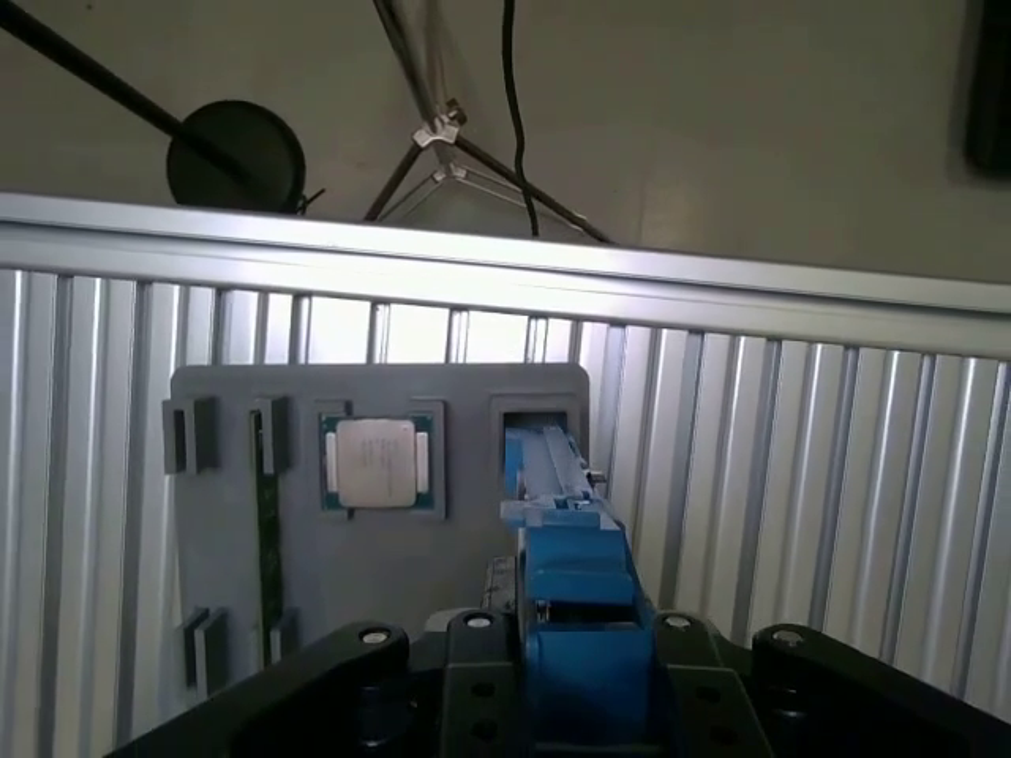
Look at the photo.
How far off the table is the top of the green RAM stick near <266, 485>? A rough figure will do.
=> approximately 24 mm
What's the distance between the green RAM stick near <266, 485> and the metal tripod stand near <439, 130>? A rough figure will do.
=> approximately 553 mm
